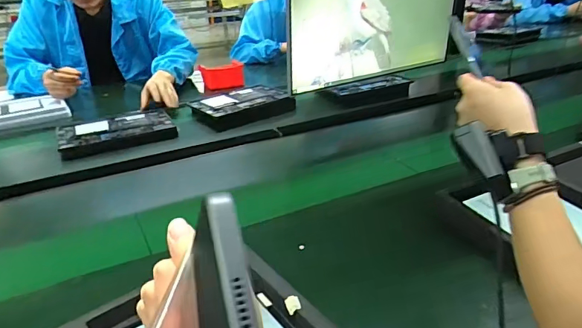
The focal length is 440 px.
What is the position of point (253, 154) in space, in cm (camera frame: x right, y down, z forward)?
(-8.7, -2.2, 100.4)

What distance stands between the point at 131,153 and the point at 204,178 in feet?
0.690

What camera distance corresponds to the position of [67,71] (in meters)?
1.253

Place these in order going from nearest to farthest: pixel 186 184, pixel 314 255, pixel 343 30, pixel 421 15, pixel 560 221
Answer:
pixel 560 221 < pixel 314 255 < pixel 186 184 < pixel 343 30 < pixel 421 15

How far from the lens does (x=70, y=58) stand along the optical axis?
4.983 feet

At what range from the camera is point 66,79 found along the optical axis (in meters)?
1.256

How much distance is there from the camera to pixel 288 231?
2.189ft

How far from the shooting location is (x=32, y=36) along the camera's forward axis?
4.942ft

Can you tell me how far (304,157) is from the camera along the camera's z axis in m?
1.004

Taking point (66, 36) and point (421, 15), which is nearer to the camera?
point (421, 15)

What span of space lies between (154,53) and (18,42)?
17.63 inches

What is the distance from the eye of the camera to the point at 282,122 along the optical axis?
4.149ft

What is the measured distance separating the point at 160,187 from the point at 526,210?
744 mm

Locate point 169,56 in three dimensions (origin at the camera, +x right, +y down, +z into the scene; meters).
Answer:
(-0.403, -0.356, 1.441)

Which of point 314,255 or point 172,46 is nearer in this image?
point 314,255

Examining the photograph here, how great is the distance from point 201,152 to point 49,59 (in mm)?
856

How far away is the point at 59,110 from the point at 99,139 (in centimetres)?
29.8

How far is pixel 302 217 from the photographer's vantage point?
671mm

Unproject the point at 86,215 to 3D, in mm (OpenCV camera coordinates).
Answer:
(-426, 107, 912)

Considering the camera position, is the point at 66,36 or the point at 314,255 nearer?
the point at 314,255

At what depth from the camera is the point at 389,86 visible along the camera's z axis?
4.630ft

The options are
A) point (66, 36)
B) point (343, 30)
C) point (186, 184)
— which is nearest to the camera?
point (186, 184)

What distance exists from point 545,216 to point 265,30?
1.660 meters
